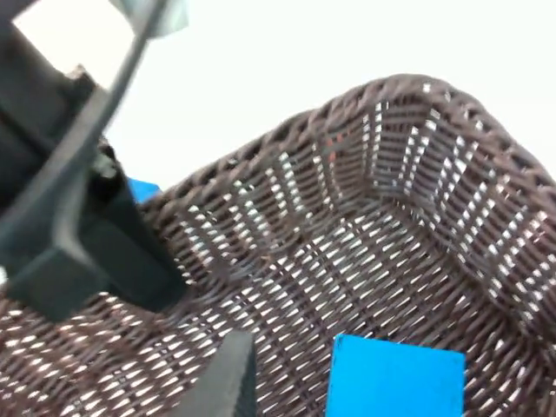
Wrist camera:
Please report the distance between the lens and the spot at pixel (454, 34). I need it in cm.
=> 50.1
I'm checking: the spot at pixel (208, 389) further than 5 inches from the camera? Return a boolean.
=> False
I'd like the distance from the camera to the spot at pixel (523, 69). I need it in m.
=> 0.476
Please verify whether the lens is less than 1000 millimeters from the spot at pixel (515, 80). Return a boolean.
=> True
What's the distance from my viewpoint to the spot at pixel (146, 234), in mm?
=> 230
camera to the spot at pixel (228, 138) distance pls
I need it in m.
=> 0.468
